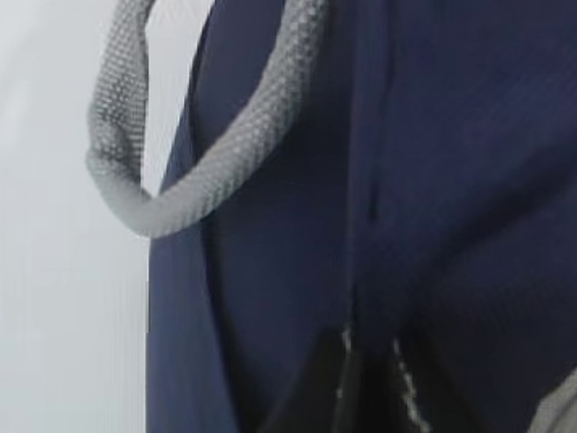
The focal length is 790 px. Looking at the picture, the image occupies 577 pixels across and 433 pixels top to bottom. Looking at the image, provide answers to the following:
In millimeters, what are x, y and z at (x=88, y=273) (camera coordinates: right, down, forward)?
(-93, 26, 384)

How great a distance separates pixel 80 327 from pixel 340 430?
29.7 cm

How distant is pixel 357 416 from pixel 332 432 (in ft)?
0.033

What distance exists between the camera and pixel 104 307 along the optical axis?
1.225 feet

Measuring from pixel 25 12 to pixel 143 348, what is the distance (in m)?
0.247

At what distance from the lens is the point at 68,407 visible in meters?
0.345

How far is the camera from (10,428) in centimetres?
34.1

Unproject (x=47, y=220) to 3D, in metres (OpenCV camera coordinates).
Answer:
(-0.117, 0.002, 0.403)

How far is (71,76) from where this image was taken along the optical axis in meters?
0.463

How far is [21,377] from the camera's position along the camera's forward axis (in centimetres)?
35.5

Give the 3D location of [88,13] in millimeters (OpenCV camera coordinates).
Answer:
(-122, -124, 495)

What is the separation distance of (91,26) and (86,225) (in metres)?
0.148

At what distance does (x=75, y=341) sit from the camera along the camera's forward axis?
0.363m

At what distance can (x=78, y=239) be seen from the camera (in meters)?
0.396

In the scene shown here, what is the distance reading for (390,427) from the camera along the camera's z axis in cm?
9.7

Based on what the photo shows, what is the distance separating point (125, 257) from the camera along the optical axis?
389mm
